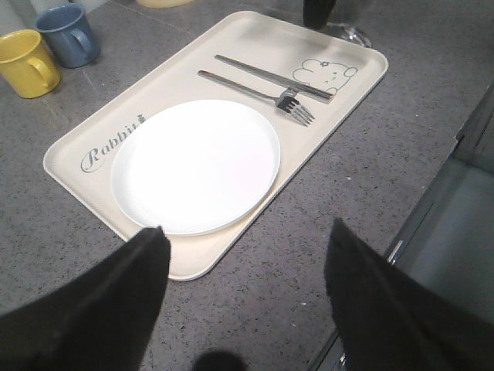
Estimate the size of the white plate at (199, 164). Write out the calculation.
Real size ≈ 18.1 cm
Edges: (114, 197), (276, 137)
Apparent size = √((276 − 114)² + (197 − 137)²) = 173 px
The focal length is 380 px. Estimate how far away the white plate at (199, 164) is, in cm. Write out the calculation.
Depth = focal length × real size ÷ apparent size = 380 × 18.1 ÷ 173 = 39.8 cm
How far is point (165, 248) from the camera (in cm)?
11.3
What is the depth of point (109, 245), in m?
0.378
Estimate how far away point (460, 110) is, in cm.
42.3
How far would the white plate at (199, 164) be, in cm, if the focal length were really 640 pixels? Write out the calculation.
Depth = focal length × real size ÷ apparent size = 640 × 18.1 ÷ 173 = 67.0 cm
